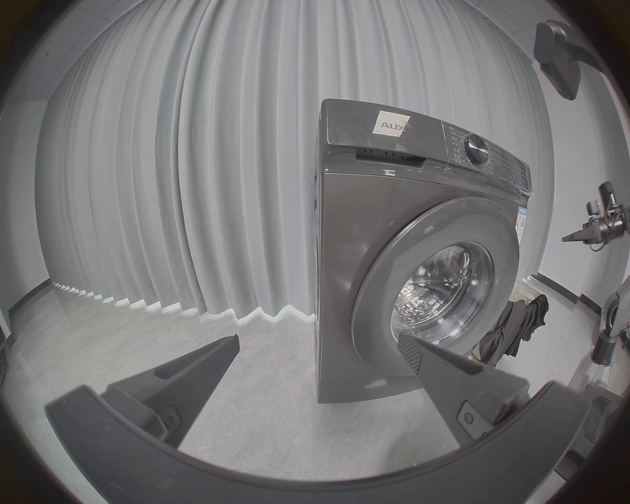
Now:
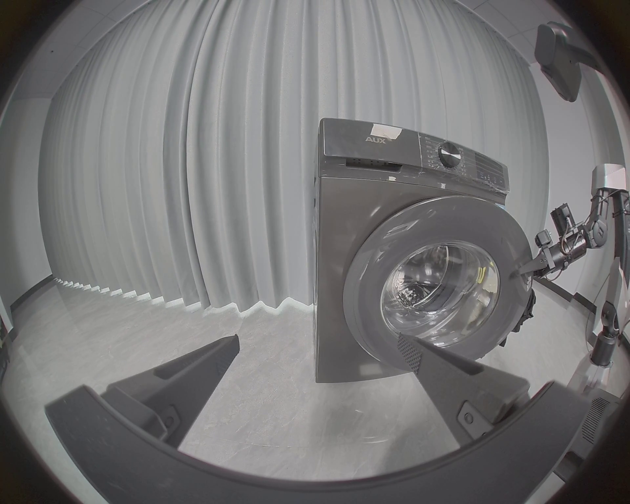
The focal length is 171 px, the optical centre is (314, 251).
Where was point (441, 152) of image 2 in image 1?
[468, 145]
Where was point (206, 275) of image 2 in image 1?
[201, 283]
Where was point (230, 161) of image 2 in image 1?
[224, 160]
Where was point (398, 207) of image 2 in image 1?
[419, 211]
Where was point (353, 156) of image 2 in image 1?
[365, 146]
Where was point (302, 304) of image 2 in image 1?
[302, 313]
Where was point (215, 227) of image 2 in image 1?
[209, 232]
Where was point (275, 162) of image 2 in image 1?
[273, 161]
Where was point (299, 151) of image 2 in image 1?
[299, 148]
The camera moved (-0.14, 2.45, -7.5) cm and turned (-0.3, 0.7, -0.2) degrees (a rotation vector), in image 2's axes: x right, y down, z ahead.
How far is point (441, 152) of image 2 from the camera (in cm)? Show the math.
Same point in image 1: (468, 145)
Lens distortion: too large to triangulate
Depth by eye: about 29.1 cm
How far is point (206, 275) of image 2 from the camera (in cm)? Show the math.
Same point in image 1: (201, 283)
Lens distortion: too large to triangulate
Depth by eye: about 89.9 cm
